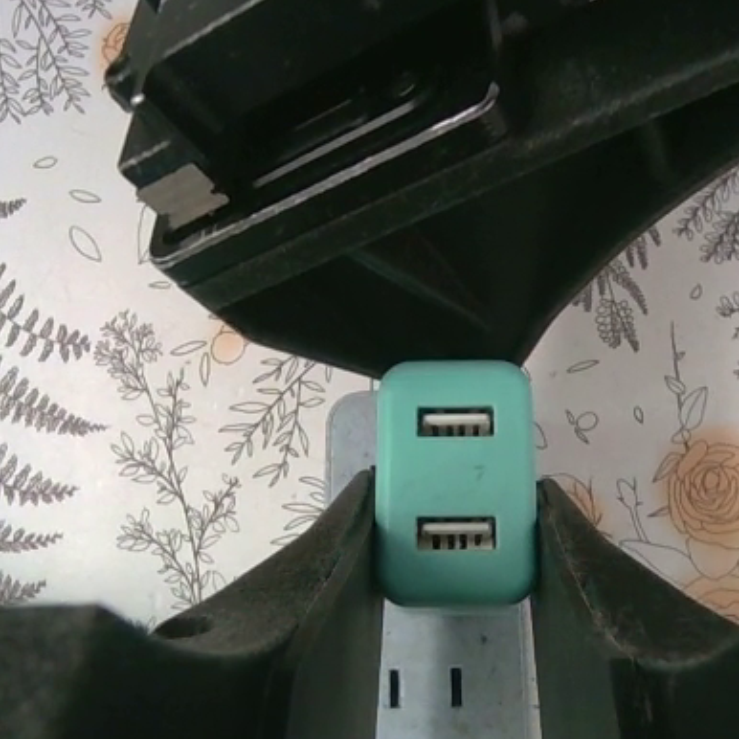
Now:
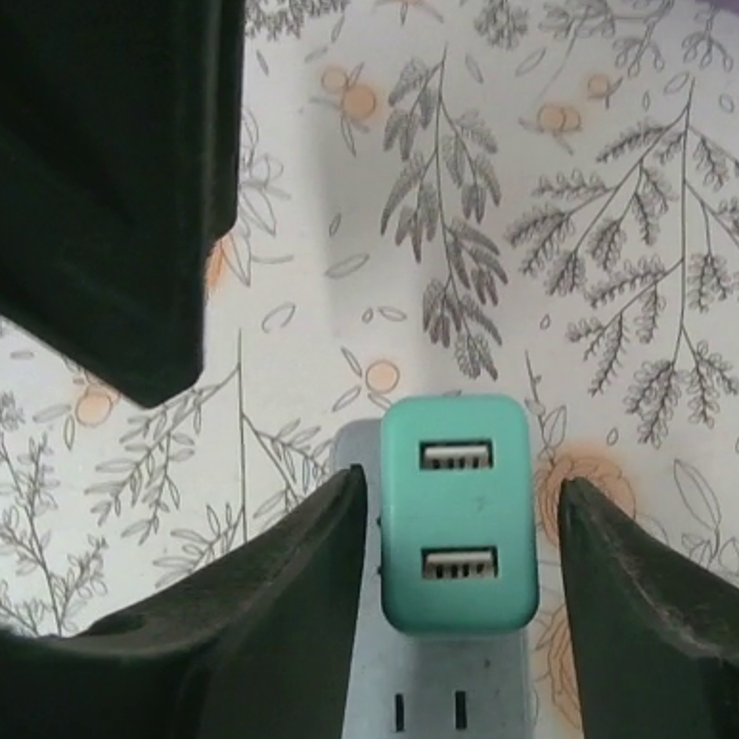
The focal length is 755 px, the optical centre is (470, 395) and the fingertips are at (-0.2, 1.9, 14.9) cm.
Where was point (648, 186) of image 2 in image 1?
out of view
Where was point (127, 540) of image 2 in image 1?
[258, 482]
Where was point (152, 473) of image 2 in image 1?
[283, 418]
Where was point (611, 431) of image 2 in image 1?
out of view
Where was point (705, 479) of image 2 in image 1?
out of view
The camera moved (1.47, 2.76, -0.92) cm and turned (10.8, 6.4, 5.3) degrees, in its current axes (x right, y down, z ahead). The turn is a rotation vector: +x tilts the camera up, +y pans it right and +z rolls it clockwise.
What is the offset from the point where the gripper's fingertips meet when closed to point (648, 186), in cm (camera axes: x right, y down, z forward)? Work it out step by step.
Same point in image 1: out of view, so can't triangulate
Depth by eye ≈ 23.2 cm
Right of the camera = (x − centre x) × depth ÷ focal length = (648 − 470) × 23.2 ÷ 755 = 5.5 cm
Down from the camera = (y − centre y) × depth ÷ focal length = (186 − 395) × 23.2 ÷ 755 = -6.4 cm
From the fingertips = (right, down, depth) − fingertips = (5.5, -6.4, 23.2) − (-0.2, 1.9, 14.9) = (5.7, -8.3, 8.3) cm
Would the fingertips close on that exact spot? no
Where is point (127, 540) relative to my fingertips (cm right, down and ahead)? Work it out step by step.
Same point in image 1: (258, 482)
Lens distortion: small
Without the rotation = (258, 482) rotated by (-10.8, -6.4, -5.3) degrees = (168, 663)
Parallax in y = 663 − 540 = 123 px
Pixels from centre = 663 − 395 = 268 px
Depth = (focal length × move down − pixels from centre × move ahead) ÷ parallax = (755 × 2.76 − 268 × (-0.92)) ÷ 123 = (2083.8 − (-246.56)) ÷ 123 = 2330.36 ÷ 123 = 18.9 cm
Right of the camera = (x − centre x) × depth ÷ focal length = (127 − 470) × 18.9 ÷ 755 = -8.6 cm
Down from the camera = (y − centre y) × depth ÷ focal length = (540 − 395) × 18.9 ÷ 755 = 3.6 cm
From the fingertips = (right, down, depth) − fingertips = (-8.6, 3.6, 18.9) − (-0.2, 1.9, 14.9) = (-8.4, 1.7, 4.0) cm
Would the fingertips close on that exact spot? no
